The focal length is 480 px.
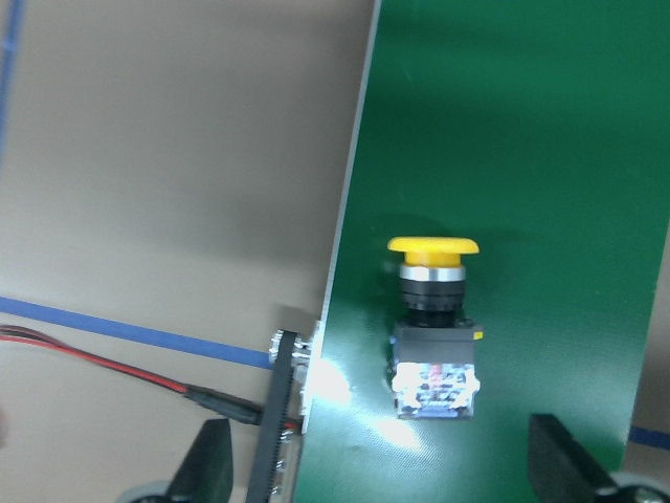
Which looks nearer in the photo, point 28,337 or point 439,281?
point 439,281

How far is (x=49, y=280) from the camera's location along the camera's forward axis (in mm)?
331

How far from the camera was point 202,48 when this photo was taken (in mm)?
326

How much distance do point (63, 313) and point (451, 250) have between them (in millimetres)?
268

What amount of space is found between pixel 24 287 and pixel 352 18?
287 millimetres

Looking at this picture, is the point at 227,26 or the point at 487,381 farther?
the point at 227,26

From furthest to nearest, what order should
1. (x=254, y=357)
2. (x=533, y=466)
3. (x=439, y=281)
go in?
(x=254, y=357) > (x=439, y=281) > (x=533, y=466)

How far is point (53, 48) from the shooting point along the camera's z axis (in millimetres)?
332

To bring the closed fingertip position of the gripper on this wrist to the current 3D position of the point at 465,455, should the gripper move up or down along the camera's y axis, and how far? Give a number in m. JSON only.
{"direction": "down", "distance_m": 0.041}

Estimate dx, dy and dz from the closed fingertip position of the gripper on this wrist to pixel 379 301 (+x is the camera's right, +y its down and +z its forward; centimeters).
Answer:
(0.7, -3.4, 7.4)

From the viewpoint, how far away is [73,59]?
1.086 ft

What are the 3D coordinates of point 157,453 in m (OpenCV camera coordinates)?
(-0.123, 0.136, 0.325)

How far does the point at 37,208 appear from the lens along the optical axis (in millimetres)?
332

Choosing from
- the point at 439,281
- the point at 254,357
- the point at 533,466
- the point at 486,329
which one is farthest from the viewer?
the point at 254,357

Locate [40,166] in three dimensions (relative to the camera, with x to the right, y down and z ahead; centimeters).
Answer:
(-20.6, -5.8, 33.2)

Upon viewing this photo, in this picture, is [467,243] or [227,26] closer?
[467,243]

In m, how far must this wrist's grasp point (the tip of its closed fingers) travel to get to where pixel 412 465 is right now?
0.092

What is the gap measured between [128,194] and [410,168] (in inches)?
7.90

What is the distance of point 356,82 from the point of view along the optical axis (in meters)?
0.320

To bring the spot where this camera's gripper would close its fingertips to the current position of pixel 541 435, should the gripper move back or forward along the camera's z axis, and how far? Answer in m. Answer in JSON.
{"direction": "back", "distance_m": 0.026}

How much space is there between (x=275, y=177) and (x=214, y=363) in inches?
5.13

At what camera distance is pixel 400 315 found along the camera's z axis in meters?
0.234

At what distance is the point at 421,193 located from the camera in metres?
0.235

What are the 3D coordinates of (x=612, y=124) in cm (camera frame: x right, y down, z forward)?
(13.4, -6.2, 23.6)

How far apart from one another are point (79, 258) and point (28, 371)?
3.37 inches

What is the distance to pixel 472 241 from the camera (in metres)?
0.224

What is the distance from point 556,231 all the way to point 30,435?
358 millimetres
